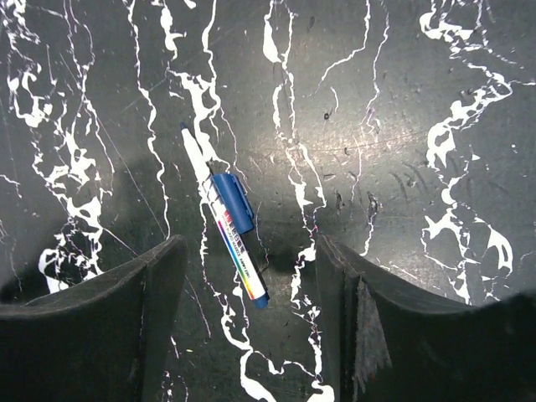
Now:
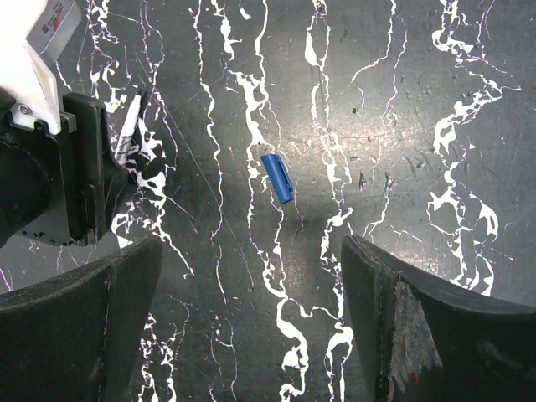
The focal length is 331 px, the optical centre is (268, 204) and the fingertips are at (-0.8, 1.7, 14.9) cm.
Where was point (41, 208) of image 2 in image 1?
out of view
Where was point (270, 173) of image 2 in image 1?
[224, 197]
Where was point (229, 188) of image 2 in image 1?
[176, 215]
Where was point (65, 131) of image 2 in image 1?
out of view
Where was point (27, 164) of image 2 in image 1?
out of view
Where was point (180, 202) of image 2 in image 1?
[119, 234]
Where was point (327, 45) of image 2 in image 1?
[291, 36]
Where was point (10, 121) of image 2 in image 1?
out of view
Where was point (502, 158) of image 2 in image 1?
[515, 171]
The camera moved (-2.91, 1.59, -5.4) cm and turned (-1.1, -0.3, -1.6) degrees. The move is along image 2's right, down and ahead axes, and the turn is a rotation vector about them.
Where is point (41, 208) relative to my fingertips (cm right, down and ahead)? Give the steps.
Same point in image 1: out of view, so can't triangulate
Depth by eye ≈ 18.7 cm
Right of the camera ≈ -13.0 cm
Down from the camera ≈ 0.2 cm
Offset = (right, down, depth) - fingertips = (-13.0, 0.2, 18.7) - (-0.8, 1.7, 14.9) = (-12.2, -1.5, 3.8) cm
Between the fingers? no
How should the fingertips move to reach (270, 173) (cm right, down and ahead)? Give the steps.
Same point in image 1: (224, 197)
Lens distortion: small
Corrected for the turn = (224, 197) rotated by (1.1, 0.3, 1.6) degrees = (226, 189)
Disparity in x = 226 - 270 = -44 px
Pixels from centre = 226 - 268 = -42 px
Depth = (focal length * move right - pixels from centre * move ahead) / disparity = (331 * (-2.91) - (-42) * (-5.4)) / (-44) = (-963.21 - 226.8) / (-44) = -1190.01 / (-44) = 27.0 cm
Right of the camera = (x - centre x) * depth / focal length = (270 - 268) * 27.0 / 331 = 0.2 cm
Down from the camera = (y - centre y) * depth / focal length = (173 - 204) * 27.0 / 331 = -2.5 cm
Offset = (right, down, depth) - fingertips = (0.2, -2.5, 27.0) - (-0.8, 1.7, 14.9) = (1.0, -4.2, 12.1) cm
Between the fingers? no
